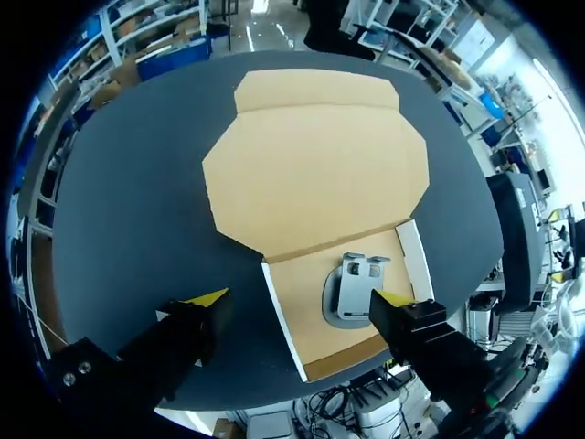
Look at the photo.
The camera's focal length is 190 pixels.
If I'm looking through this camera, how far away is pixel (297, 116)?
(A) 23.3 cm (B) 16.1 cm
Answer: B
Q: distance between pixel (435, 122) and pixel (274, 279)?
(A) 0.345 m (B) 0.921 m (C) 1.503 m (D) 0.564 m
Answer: D
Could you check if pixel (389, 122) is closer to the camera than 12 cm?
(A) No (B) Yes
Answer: A
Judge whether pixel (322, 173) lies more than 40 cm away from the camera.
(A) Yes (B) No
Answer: B
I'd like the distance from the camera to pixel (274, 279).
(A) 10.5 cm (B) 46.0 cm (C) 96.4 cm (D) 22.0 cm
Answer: D
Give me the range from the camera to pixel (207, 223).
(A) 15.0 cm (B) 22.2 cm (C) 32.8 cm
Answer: B
